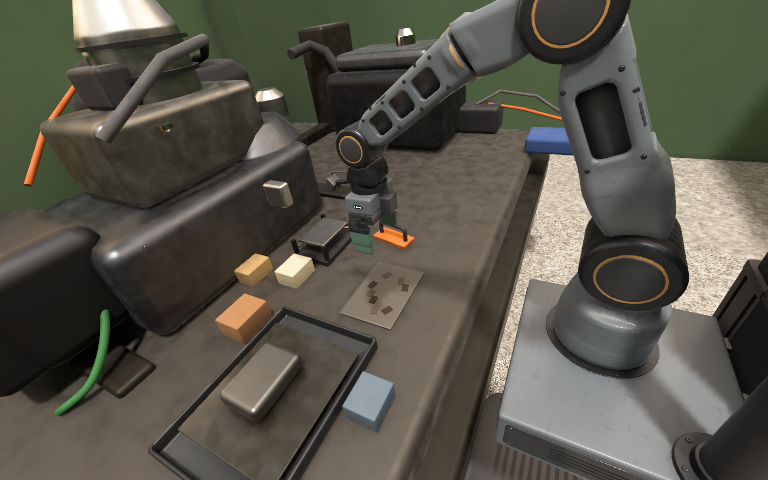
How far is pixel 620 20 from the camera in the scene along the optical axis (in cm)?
30.1

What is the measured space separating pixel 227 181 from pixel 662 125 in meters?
3.393

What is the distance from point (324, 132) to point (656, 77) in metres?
2.633

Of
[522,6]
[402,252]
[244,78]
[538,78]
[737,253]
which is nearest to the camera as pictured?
[522,6]

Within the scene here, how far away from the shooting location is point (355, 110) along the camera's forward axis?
5.645 feet

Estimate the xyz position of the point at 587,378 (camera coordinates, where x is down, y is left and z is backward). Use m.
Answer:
(0.203, -0.298, -0.490)

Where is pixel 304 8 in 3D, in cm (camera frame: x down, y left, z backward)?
(-171.1, 58.8, -247.2)

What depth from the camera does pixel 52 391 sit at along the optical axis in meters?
0.777

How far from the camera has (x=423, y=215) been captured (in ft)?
3.980

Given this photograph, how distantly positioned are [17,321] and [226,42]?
6.874 ft

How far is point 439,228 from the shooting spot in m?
1.133

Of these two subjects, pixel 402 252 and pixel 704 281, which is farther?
pixel 704 281

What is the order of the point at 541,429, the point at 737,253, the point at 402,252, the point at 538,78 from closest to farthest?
the point at 541,429
the point at 402,252
the point at 737,253
the point at 538,78

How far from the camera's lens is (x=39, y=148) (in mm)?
929

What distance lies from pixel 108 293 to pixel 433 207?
0.984m

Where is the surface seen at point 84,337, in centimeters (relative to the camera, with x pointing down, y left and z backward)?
(22.1, 67.9, -75.8)

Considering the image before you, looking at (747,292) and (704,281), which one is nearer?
(747,292)

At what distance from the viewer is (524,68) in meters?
2.990

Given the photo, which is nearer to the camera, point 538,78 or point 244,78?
point 244,78

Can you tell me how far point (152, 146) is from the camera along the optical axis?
831 mm

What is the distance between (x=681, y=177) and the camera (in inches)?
101.72

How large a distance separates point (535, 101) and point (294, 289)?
3053mm

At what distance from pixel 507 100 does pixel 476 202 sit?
8.000 ft
